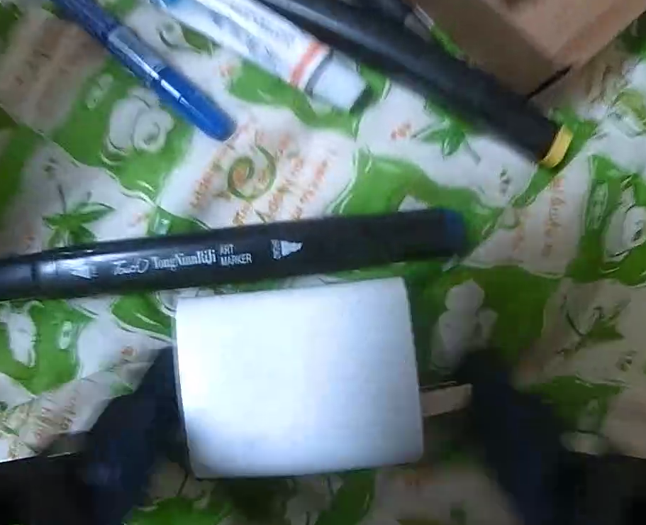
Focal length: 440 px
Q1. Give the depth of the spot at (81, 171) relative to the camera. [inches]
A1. About 4.7 inches from the camera.

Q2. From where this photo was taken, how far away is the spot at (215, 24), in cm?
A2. It's 11.6 centimeters away.

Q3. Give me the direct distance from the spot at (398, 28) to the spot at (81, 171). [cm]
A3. It's about 10.6 centimeters.

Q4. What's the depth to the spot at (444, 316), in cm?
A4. The depth is 11.3 centimeters.

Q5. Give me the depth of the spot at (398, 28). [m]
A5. Estimated at 0.114 meters.

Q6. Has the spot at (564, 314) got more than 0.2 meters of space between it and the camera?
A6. No.

